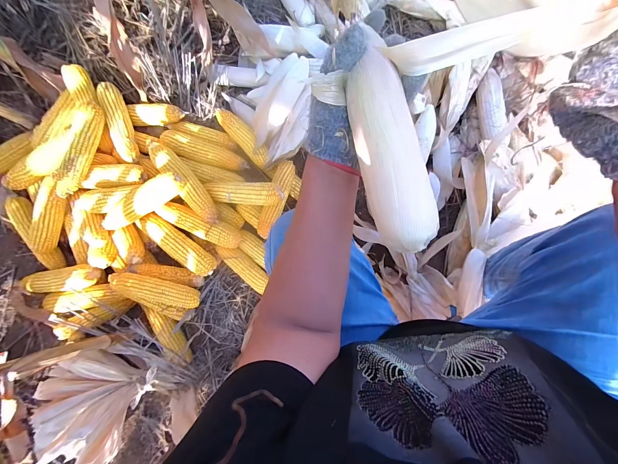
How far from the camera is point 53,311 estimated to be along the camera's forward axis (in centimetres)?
74.4

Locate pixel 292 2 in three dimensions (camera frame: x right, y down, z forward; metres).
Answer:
(-0.048, -0.667, 0.818)

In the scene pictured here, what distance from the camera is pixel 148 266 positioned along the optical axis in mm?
716

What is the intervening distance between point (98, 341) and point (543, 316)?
0.822m

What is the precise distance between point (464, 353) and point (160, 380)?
74.1cm

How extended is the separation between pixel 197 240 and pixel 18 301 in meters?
0.480

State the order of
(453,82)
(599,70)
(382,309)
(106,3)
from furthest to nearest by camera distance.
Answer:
(453,82) > (106,3) > (382,309) > (599,70)

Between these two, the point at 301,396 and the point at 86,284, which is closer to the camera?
the point at 301,396

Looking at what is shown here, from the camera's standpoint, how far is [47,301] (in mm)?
733

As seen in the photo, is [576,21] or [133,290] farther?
[133,290]

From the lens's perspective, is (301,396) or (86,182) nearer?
(301,396)

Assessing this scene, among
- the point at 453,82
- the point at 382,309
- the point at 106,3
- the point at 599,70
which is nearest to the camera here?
the point at 599,70

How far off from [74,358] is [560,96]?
0.889 meters

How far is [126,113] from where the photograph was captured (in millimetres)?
752

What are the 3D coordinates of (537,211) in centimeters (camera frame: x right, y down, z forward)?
(61.6, -5.6, 76.0)

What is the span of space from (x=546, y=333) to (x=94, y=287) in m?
0.932

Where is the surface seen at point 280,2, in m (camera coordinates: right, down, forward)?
(-0.087, -0.701, 0.858)

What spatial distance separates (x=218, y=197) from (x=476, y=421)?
66.0 cm

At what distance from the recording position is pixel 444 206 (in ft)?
2.588

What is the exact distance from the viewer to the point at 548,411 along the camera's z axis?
177mm

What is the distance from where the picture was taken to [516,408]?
193 mm

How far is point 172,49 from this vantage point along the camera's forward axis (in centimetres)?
85.7

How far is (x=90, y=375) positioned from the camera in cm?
63.9
